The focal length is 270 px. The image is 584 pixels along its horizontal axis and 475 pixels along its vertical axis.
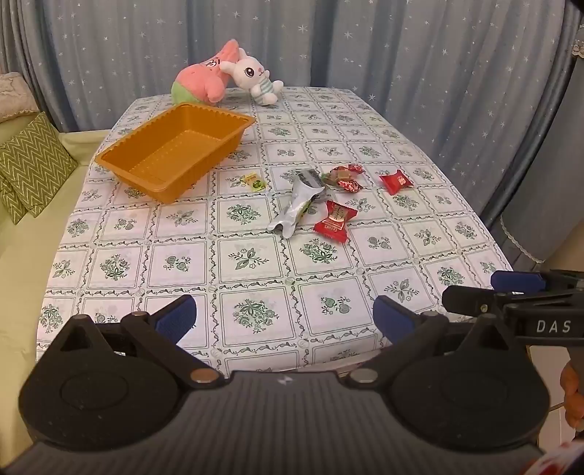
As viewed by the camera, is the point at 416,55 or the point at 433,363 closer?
the point at 433,363

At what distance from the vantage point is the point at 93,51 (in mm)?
786

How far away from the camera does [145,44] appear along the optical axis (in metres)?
0.787

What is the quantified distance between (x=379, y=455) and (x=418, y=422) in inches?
0.45

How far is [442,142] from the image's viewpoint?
3.506 ft

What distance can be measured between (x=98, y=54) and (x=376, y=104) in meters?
1.256

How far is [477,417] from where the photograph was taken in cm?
3.6

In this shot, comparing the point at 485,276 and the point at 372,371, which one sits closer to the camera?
the point at 372,371

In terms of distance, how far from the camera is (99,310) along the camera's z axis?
294mm

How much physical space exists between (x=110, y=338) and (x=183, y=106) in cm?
61.2

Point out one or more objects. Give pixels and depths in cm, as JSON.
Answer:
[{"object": "floral tablecloth", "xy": [256, 256], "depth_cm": 38.0}]

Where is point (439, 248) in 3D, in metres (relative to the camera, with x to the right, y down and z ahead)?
(0.262, 0.029, 0.410)

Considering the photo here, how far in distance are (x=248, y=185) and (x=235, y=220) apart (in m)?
0.090

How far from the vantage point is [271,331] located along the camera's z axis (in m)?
0.307

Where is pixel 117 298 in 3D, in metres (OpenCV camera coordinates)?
(-0.226, 0.090, 0.310)

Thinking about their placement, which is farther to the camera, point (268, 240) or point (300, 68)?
point (300, 68)

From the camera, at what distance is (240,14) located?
74.0 cm

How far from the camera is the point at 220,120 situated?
1.809ft
